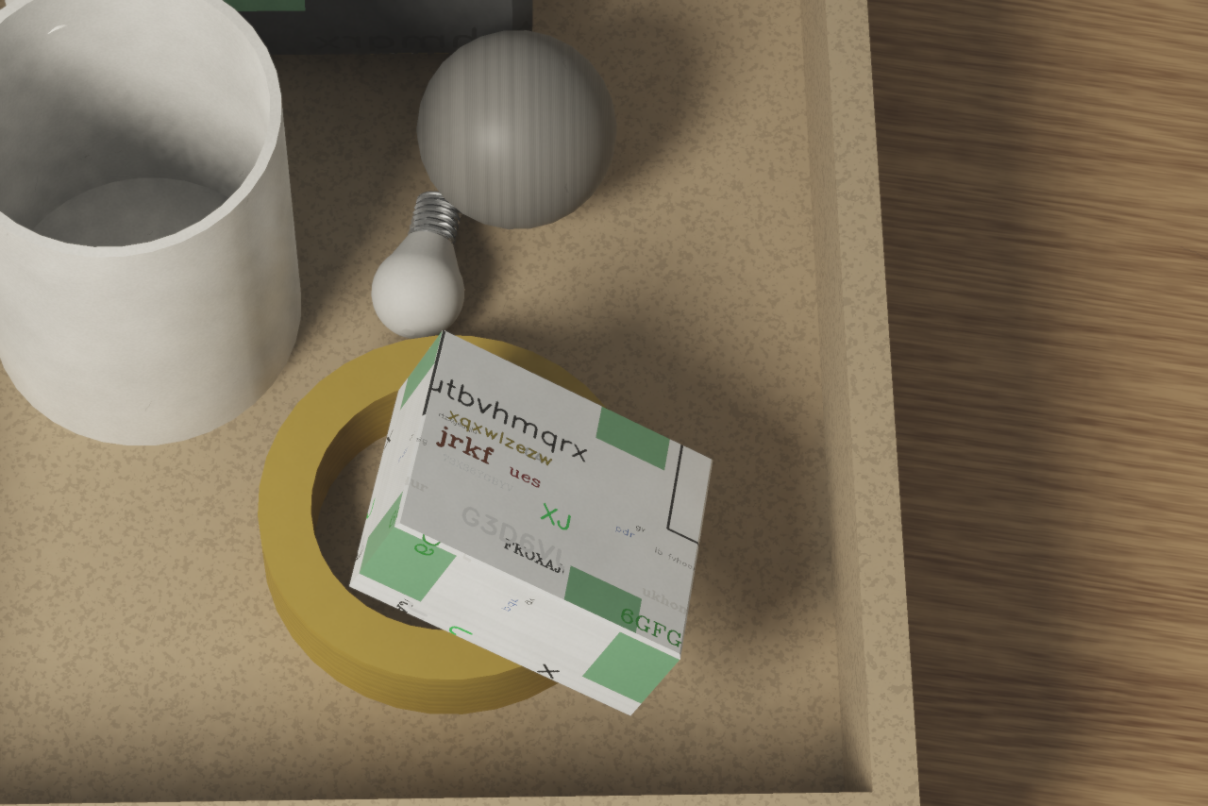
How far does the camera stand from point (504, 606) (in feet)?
3.221

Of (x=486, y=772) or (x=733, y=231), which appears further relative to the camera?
(x=733, y=231)

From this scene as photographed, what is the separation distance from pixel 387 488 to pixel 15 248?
11.6 centimetres

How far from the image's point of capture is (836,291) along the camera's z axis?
1050 millimetres

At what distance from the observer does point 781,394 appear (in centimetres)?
109.8

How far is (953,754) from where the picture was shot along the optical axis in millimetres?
1052

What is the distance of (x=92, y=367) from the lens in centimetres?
104.6

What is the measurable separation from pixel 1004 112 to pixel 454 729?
25.8cm

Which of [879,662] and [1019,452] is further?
[1019,452]

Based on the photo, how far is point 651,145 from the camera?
3.725 feet

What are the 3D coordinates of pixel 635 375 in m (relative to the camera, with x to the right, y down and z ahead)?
(0.009, -0.008, 1.100)

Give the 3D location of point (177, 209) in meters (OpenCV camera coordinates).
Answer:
(-0.124, -0.056, 1.117)

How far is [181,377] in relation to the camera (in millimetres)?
1055

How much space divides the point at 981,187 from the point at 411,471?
0.779 feet

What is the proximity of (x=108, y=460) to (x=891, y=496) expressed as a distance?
0.754ft

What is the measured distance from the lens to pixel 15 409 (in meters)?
1.091

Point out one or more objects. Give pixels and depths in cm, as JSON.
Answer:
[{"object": "ball", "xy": [516, 129], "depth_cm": 106.6}, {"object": "box", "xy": [535, 524], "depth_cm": 99.0}]

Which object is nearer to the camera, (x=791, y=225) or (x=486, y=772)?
(x=486, y=772)
